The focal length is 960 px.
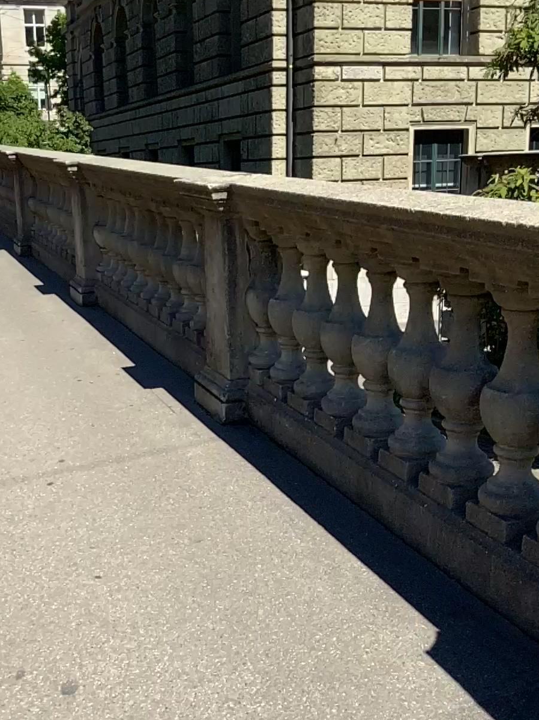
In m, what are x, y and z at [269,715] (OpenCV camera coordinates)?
(0.00, 0.82, 2.18)

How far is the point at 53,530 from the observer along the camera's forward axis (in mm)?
3221

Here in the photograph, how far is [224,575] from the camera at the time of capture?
2864 millimetres

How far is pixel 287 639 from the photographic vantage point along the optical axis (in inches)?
98.7

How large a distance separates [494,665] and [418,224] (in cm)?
118

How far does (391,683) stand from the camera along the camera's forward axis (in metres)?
2.30

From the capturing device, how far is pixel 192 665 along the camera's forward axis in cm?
238

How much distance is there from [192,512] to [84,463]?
28.6 inches

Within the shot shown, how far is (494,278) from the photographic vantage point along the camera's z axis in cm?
250

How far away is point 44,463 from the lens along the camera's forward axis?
3.88m

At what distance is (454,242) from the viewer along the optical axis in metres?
2.54

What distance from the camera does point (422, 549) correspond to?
2.93m

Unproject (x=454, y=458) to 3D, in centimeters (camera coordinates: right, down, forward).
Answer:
(55, 30, 289)

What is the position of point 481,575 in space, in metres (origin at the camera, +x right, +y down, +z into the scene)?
(0.57, 0.58, 2.60)
